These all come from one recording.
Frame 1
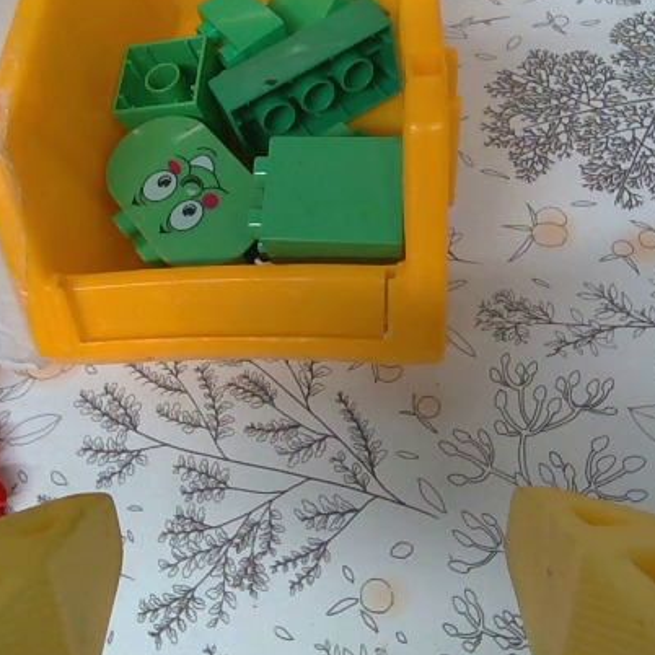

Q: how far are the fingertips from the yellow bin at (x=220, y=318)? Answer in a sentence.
It measures 8.9 cm.
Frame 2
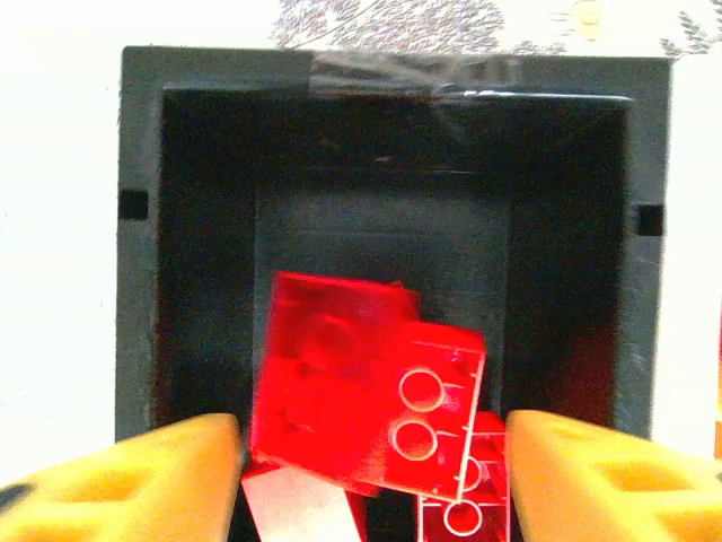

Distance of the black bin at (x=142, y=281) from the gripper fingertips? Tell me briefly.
6.0 cm in a straight line.
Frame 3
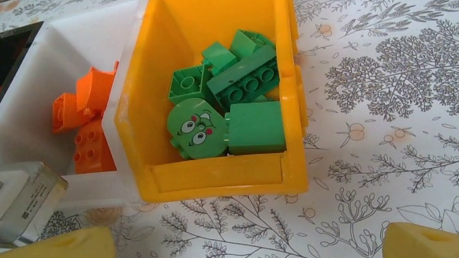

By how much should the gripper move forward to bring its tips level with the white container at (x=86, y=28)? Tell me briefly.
Approx. 24.2 cm.
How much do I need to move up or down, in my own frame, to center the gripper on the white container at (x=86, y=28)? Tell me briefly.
Approximately 2.9 cm up.
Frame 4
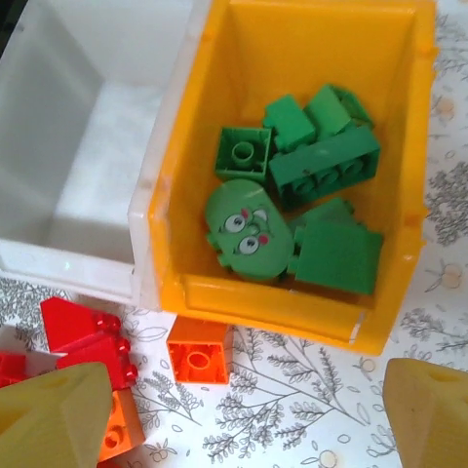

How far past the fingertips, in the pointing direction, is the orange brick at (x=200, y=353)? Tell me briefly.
9.3 cm or so.
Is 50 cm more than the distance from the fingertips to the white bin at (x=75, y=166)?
yes
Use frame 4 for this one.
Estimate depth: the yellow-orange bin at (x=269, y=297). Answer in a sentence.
The yellow-orange bin at (x=269, y=297) sits about 19.1 cm away.
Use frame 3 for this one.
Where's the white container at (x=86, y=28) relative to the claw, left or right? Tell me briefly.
left
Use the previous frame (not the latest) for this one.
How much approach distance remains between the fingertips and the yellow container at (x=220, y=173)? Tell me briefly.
Roughly 10.1 cm.
